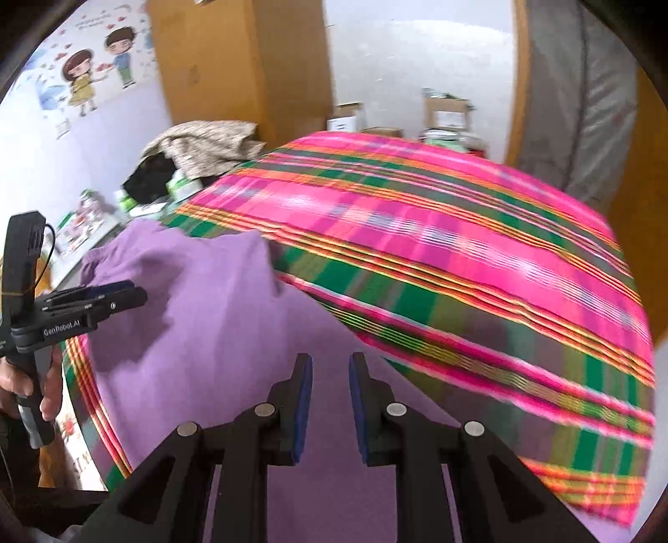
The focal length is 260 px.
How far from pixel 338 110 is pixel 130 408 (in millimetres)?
1537

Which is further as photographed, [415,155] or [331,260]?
[415,155]

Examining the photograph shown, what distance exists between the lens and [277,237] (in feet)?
0.94

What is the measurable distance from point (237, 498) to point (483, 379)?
17.6 centimetres

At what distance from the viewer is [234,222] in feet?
1.05

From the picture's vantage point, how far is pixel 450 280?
0.722 ft

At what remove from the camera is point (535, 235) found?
0.26 m

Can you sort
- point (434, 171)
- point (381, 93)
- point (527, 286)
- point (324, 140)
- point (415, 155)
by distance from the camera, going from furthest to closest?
point (381, 93)
point (324, 140)
point (415, 155)
point (434, 171)
point (527, 286)

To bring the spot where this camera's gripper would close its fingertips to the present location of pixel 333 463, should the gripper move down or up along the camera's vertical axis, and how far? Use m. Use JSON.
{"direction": "down", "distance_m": 0.062}

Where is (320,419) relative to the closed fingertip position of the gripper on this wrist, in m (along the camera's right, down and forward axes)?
(-0.008, 0.040, 0.013)

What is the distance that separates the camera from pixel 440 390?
0.516 feet

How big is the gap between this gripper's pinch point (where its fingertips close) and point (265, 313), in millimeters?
83

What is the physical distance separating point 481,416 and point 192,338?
0.743ft

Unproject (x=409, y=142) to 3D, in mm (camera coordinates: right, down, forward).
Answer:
(177, -344, 489)

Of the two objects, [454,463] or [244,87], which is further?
[244,87]

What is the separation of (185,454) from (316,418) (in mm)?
101

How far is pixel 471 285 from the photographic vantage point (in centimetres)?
21.3

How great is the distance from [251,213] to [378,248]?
0.612 feet

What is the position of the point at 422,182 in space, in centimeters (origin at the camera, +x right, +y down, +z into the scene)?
(14.0, -17.0, 34.8)

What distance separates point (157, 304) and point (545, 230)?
0.49 meters

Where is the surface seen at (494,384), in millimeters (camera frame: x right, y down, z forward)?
(120, 66, 152)

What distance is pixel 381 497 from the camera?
4.28 inches

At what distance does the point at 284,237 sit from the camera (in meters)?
0.28

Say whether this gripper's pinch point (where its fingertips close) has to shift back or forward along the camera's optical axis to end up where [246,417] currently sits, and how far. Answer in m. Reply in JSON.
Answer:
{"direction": "back", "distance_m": 0.057}

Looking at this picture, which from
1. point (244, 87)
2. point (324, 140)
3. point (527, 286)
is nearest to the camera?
point (527, 286)

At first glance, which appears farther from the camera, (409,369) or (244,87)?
(244,87)

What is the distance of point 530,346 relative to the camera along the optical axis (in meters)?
0.17
